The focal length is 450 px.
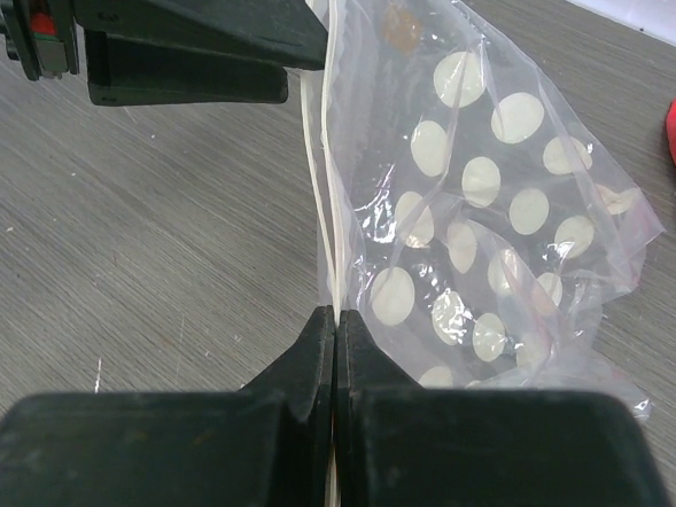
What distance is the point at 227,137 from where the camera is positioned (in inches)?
15.87

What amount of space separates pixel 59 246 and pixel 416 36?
11.97 inches

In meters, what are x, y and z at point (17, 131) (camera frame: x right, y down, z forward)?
(-0.286, -0.109, 0.405)

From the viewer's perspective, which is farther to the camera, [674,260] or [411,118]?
[674,260]

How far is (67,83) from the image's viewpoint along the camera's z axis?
434mm

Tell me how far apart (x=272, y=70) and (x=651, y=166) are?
1.190 feet

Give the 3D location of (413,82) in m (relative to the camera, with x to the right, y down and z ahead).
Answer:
(0.036, -0.081, 0.215)

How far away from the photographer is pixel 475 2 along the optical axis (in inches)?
19.59

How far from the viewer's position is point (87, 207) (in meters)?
0.367

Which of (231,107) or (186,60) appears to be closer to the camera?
(186,60)

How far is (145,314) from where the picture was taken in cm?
32.5

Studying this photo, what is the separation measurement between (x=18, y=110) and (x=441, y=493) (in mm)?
511

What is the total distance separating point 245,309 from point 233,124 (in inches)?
7.07

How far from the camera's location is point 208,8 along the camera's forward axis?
0.448 ft

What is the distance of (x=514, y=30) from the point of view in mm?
476

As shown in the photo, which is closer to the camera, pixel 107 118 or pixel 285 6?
pixel 285 6

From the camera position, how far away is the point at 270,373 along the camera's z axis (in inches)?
3.62

